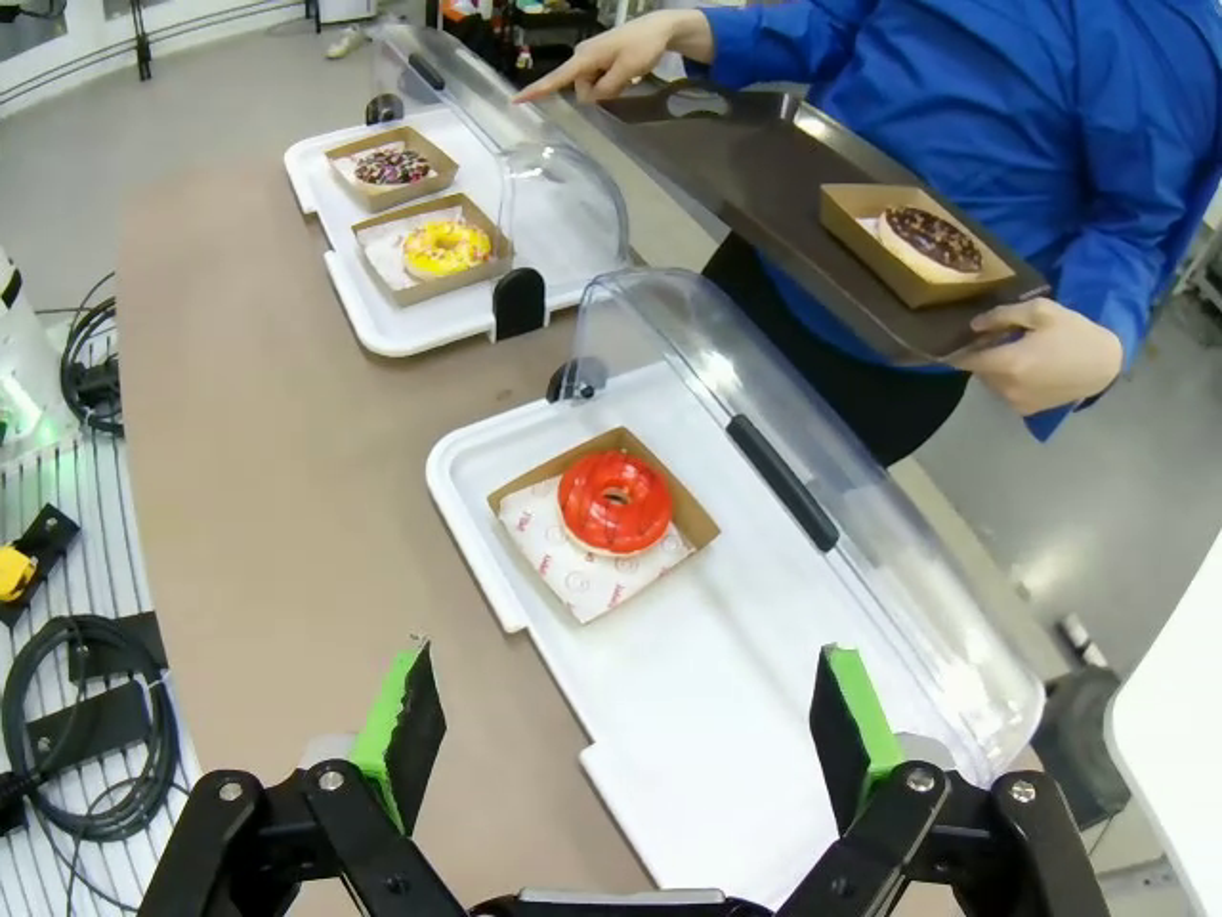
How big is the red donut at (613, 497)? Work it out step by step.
True size ≈ 8.8 cm
Edge pixels: (560, 503), (671, 503)
Size in the image = 671 - 560 = 111 px
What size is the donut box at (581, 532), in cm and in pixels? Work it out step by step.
True size ≈ 13.6 cm
Edge pixels: (531, 567), (670, 473)
Size in the image = sqrt((670 - 531)^2 + (567 - 473)^2) = 168 px
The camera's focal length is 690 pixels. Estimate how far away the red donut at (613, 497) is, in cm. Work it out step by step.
Distance = focal length * true size / size in the image = 690 * 8.8 / 111 = 54.7 cm
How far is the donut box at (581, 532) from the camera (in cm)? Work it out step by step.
Distance = focal length * true size / size in the image = 690 * 13.6 / 168 = 55.9 cm
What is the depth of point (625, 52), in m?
0.604
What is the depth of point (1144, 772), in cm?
50.5
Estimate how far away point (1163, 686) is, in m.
0.570
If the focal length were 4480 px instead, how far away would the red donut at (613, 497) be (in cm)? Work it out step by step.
Distance = focal length * true size / size in the image = 4480 * 8.8 / 111 = 355.2 cm
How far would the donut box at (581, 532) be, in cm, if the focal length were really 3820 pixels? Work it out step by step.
Distance = focal length * true size / size in the image = 3820 * 13.6 / 168 = 309.2 cm
